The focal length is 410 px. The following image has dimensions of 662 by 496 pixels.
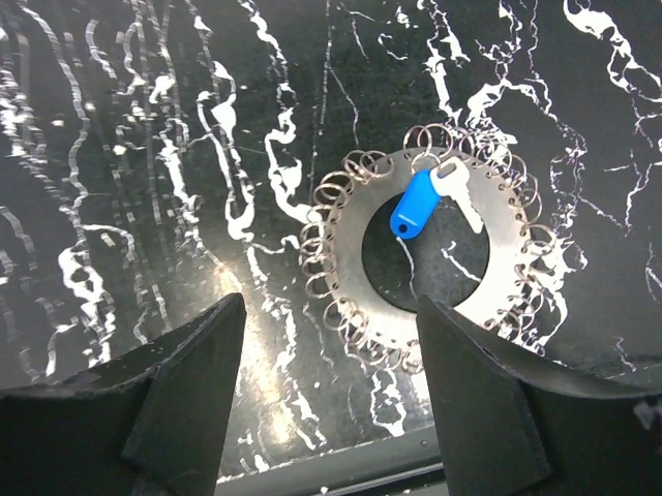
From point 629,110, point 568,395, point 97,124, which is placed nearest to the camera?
point 568,395

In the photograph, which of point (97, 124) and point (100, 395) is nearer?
point (100, 395)

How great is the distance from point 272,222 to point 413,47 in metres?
0.149

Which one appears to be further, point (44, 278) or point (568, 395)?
point (44, 278)

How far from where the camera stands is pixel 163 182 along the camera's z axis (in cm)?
28.4

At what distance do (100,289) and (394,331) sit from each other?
0.708ft

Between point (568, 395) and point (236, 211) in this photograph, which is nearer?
point (568, 395)

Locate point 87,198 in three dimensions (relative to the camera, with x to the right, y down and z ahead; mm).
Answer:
(-178, -39, 289)

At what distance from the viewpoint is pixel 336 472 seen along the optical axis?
0.993ft

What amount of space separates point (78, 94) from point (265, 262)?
0.177m

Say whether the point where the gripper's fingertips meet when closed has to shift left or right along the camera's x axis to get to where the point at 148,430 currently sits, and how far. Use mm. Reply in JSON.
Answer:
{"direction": "left", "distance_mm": 32}

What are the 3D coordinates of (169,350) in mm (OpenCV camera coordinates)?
(-38, 23, 93)

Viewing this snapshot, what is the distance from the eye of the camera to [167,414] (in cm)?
8.1

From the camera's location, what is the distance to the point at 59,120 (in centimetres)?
28.4

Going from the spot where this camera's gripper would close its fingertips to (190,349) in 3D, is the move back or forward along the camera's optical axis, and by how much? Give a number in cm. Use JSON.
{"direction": "back", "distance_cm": 5.5}

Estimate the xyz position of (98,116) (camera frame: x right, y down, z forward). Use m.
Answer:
(-0.166, -0.096, 0.282)

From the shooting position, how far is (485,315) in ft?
0.913

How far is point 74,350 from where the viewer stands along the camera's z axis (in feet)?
0.991

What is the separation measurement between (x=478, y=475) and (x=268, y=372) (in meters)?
0.224

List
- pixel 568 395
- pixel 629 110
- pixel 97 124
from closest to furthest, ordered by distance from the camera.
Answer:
pixel 568 395 → pixel 629 110 → pixel 97 124

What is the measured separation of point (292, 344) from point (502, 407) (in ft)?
0.745

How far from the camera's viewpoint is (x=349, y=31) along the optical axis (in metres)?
0.265

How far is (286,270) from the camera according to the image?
0.285 m

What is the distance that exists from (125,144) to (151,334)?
13.8 centimetres

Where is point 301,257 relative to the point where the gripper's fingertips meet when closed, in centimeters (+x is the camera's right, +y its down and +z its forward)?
(-2.2, -1.6, 13.4)

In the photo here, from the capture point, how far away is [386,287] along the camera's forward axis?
0.281 m

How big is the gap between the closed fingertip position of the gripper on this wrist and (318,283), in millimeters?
136
